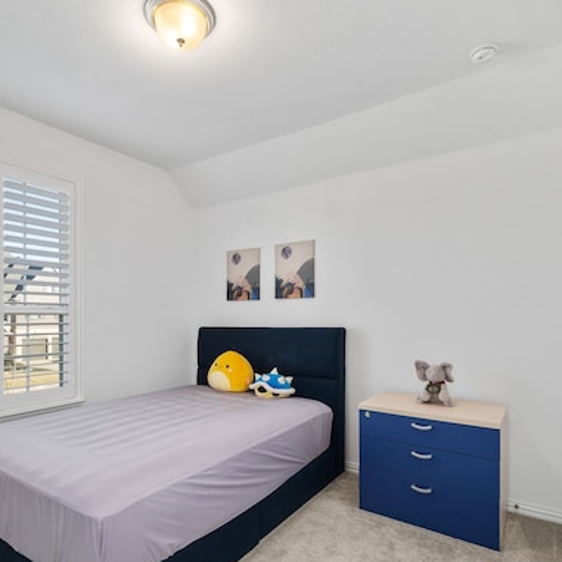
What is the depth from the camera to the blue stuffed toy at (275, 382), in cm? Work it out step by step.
Edge pixels: (248, 389), (294, 387)
Physical span across the view ≈ 36.7 cm
Span in the image = √((294 - 248)² + (389 - 387)²) = 46 px
Focal length ≈ 390 px
Depth = focal length · physical span / span in the image = 390 · 36.7 / 46 = 311.2 cm
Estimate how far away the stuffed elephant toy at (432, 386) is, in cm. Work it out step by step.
Edge pixels: (443, 362), (443, 405)
Physical span across the view ≈ 28.0 cm
Span in the image = 405 - 362 = 43 px
Depth = focal length · physical span / span in the image = 390 · 28.0 / 43 = 254.0 cm
